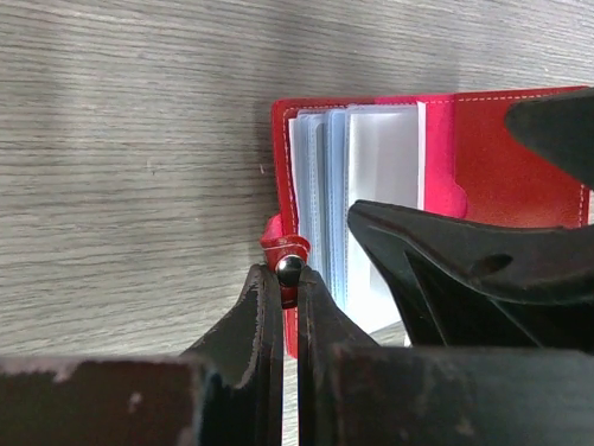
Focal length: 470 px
Question: Please estimate how far point (231,327) lies from point (479,228).
Options: 0.062 m | 0.095 m | 0.146 m
Answer: 0.062 m

Question: What margin of depth does point (459,108) have over point (231,327)?
Options: 0.116 m | 0.061 m
Answer: 0.116 m

Question: Say the depth of point (287,412).
Options: 0.299 m | 0.421 m | 0.212 m
Answer: 0.212 m

Question: Let me know the depth of point (400,13).
Options: 0.210 m | 0.084 m | 0.133 m
Answer: 0.210 m

